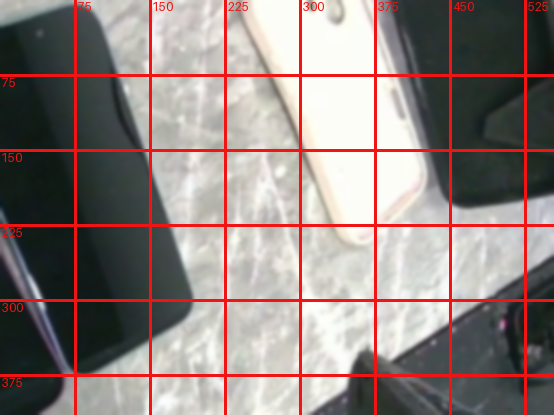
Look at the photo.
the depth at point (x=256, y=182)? Approx. 35.8 centimetres
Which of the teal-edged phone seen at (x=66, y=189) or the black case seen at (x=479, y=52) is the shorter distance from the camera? The teal-edged phone
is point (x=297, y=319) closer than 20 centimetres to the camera Nope
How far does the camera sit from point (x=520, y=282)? Approx. 52.1 centimetres
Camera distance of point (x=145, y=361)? Approx. 31.4 centimetres
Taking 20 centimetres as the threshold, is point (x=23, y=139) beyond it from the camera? Yep
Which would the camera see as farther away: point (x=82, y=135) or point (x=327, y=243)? Point (x=327, y=243)
